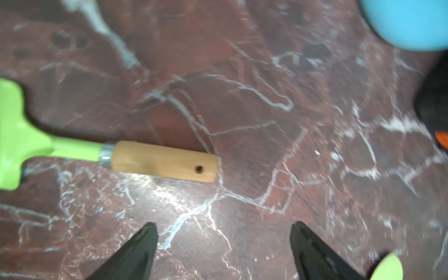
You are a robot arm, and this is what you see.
Input: Do you know how far the fingertips are from the green hoe at 136,157 in cm? Reply in plain English.
Output: The green hoe at 136,157 lies roughly 7.8 cm from the fingertips.
